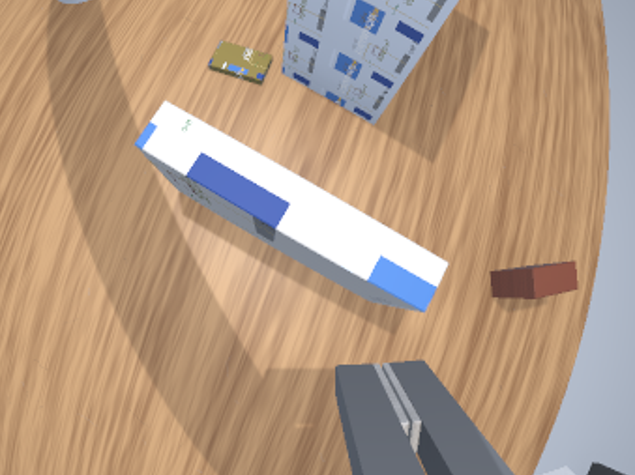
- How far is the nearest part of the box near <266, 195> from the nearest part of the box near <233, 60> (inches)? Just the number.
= 3
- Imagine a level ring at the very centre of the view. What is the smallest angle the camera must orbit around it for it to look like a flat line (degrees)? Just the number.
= 81
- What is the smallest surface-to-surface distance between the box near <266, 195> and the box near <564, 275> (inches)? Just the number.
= 4
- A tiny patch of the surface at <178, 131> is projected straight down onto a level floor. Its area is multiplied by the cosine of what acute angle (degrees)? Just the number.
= 0
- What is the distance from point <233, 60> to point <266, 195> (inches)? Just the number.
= 7
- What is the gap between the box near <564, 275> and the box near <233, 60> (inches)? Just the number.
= 10
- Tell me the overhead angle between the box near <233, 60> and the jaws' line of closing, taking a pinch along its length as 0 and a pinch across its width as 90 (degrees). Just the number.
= 19
